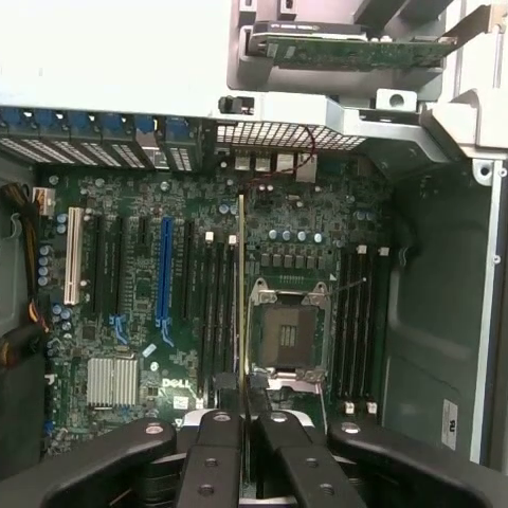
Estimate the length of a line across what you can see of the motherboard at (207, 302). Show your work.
Real size ~ 29.8 cm
Endpoints: (50, 310), (375, 294)
Size in pixels = sqrt((375 - 50)**2 + (310 - 294)**2) = 325 px
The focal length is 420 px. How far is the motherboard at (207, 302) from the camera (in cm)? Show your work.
Distance from the camera = focal length * real size / size in pixels = 420 * 29.8 / 325 = 38.5 cm
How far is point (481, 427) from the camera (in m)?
0.242
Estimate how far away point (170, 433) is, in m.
0.098
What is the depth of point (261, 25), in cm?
32.0
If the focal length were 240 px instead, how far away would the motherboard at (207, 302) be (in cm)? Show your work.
Distance from the camera = focal length * real size / size in pixels = 240 * 29.8 / 325 = 22.0 cm
